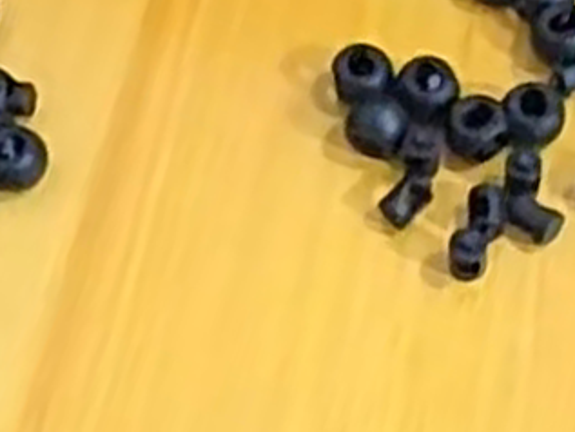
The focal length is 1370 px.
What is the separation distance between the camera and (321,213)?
0.366 metres

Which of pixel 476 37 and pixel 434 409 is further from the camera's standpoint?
pixel 476 37

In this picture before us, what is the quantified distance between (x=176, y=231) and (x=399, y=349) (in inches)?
2.74

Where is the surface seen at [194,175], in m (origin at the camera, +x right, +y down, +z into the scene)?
(-0.025, -0.011, 0.377)

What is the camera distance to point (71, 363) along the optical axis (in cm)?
35.1

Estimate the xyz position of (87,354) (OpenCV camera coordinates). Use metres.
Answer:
(-0.051, 0.035, 0.352)

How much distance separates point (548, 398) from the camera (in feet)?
1.093

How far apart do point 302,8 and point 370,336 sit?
0.109 metres

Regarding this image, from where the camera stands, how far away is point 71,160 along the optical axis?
0.384 m

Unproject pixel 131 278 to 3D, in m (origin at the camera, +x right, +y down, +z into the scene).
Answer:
(-0.041, 0.016, 0.363)

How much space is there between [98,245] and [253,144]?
0.051 meters

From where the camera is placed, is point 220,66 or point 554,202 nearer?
point 554,202

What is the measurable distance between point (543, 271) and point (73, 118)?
0.456 ft

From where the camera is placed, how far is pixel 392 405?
336 mm

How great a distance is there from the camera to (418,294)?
0.351 metres

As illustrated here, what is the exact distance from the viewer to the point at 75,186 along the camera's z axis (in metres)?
0.380

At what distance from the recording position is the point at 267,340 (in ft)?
1.145

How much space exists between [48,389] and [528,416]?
12.0cm

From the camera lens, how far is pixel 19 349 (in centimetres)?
35.6

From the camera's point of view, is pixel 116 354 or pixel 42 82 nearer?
pixel 116 354

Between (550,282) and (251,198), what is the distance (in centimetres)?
8.4
